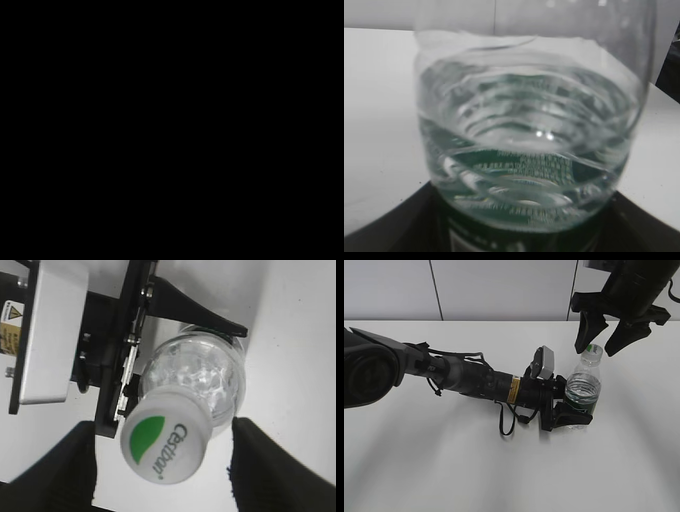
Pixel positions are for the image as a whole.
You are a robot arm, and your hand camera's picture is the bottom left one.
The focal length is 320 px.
1. fingertips—the bottle shoulder near [209, 373] distance, in meters? Answer in a sentence.
The gap between the jaw tips and the bottle shoulder near [209, 373] is about 0.046 m.
2. Where do I need to move, side to side and up and down, to be pointing at the cap near [165, 444], in meters? Answer in a sentence.
Pointing the fingers straight at the cap near [165, 444] calls for a shift of 0.000 m right and 0.009 m up.
